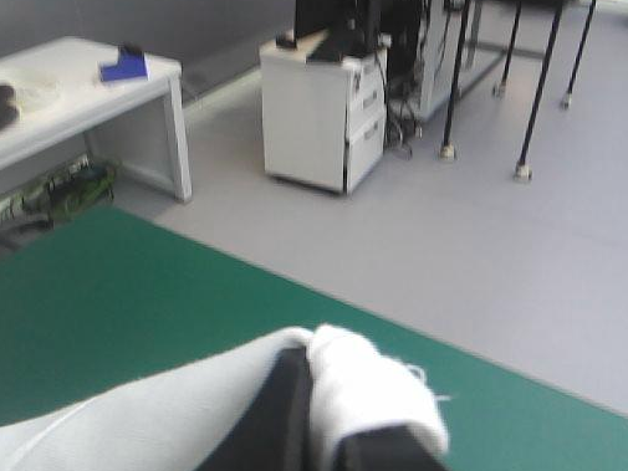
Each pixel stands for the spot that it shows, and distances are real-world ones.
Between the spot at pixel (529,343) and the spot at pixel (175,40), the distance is 7.6 ft.
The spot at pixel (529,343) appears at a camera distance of 6.2 ft.
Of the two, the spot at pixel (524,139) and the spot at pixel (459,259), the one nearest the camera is the spot at pixel (459,259).
